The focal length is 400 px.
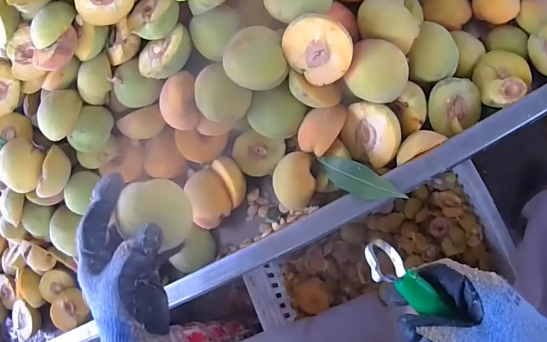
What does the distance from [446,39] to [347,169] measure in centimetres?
16.3

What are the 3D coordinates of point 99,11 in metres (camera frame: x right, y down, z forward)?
(-0.175, -0.163, 0.356)

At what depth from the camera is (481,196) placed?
47.8 cm

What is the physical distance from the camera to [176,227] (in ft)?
1.044

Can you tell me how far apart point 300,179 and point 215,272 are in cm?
12.7

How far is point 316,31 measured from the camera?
327 millimetres

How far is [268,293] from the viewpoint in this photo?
23.14 inches

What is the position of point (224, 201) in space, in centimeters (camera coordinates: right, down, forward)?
(-5.2, 3.2, 42.9)

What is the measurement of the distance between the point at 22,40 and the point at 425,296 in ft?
1.584

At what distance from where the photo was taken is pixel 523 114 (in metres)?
0.323

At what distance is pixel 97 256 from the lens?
0.310 m

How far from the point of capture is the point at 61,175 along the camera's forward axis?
43.3 centimetres

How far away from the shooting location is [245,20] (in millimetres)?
392

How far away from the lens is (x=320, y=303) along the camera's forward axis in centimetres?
58.7

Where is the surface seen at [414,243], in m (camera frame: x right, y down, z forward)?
(0.206, 0.104, 0.558)
